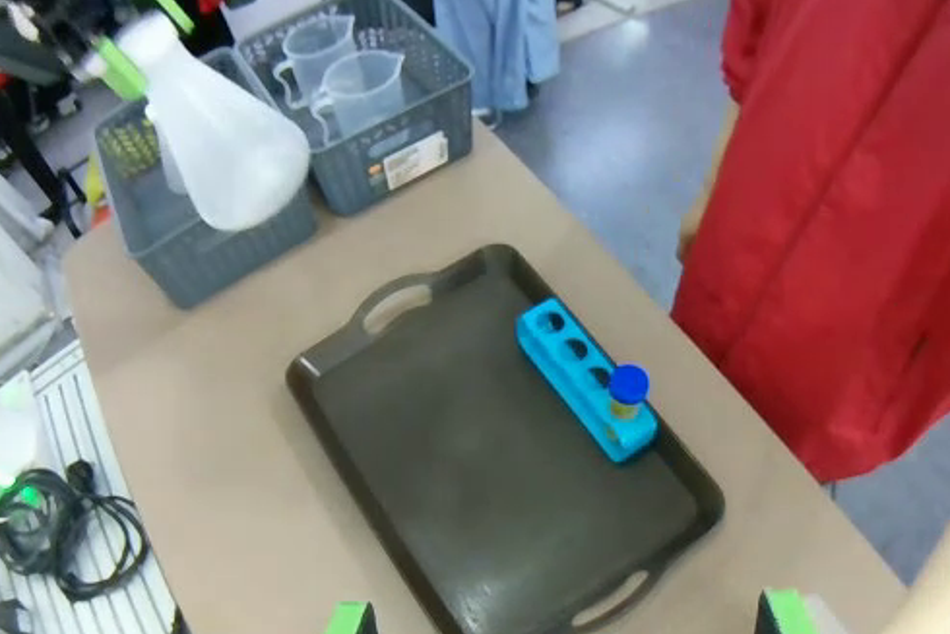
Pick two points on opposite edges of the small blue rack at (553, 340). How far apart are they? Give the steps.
Physical span ~ 17.5 cm
Edge pixels: (531, 310), (642, 449)
Span in pixels = sqrt((642 - 531)**2 + (449 - 310)**2) = 178 px
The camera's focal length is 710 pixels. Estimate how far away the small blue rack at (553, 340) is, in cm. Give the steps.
Depth = focal length * physical span / span in pixels = 710 * 17.5 / 178 = 69.8 cm
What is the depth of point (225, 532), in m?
0.655
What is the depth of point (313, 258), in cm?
79.4
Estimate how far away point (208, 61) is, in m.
0.795
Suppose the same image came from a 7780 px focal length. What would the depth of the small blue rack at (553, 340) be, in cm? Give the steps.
Depth = focal length * physical span / span in pixels = 7780 * 17.5 / 178 = 764.9 cm
